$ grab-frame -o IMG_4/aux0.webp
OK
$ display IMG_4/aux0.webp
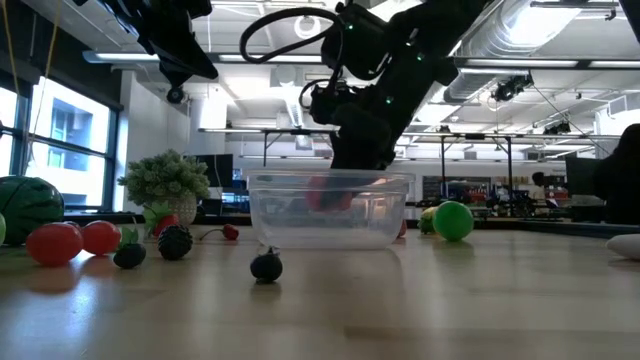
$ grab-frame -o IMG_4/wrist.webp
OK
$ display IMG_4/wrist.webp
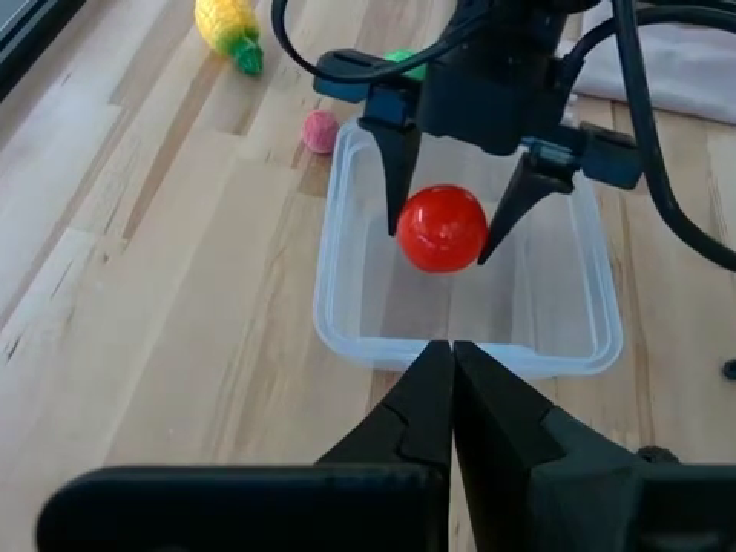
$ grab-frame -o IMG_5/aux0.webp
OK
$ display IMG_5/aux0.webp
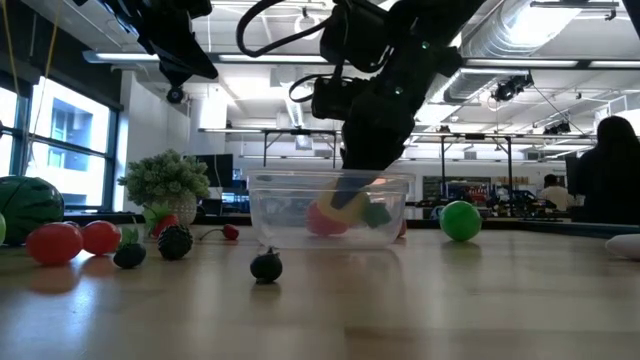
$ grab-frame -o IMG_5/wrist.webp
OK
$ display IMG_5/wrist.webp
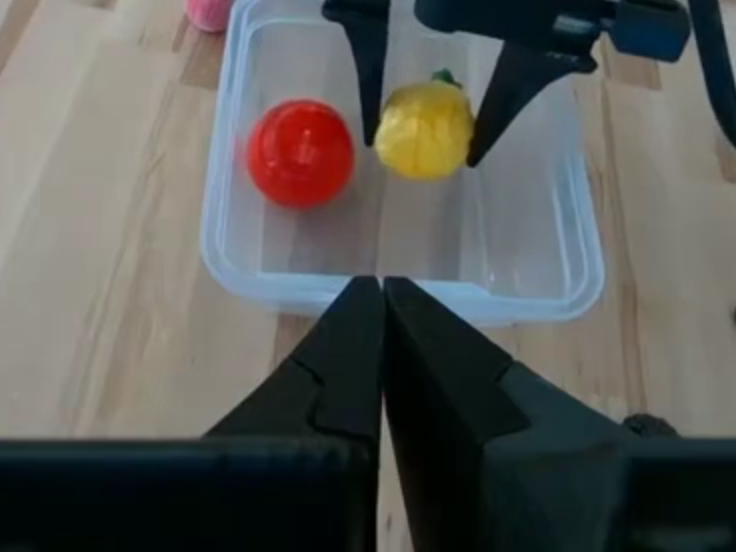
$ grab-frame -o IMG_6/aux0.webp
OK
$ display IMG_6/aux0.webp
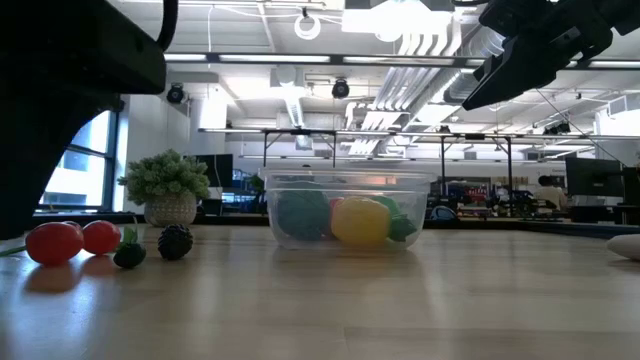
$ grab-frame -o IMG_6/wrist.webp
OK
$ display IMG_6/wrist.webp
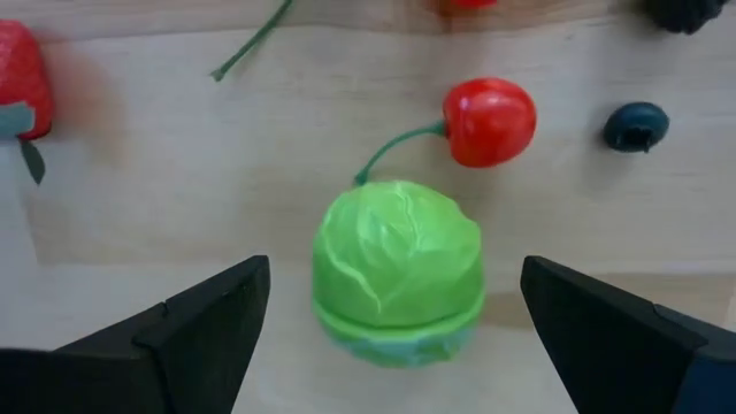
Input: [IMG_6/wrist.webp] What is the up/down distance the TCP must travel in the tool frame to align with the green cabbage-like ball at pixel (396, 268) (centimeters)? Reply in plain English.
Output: Move 1.1 cm up.
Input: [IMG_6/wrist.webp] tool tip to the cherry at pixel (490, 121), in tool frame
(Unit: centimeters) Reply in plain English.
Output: It needs 2.2 cm right, 4.4 cm up and 0.5 cm forward.
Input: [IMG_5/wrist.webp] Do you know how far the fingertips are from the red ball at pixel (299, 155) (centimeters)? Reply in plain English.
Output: About 22.3 cm from the red ball at pixel (299, 155).
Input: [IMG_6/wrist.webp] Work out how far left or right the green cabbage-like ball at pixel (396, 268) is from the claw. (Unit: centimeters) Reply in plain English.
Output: Approximately 0.4 cm left.
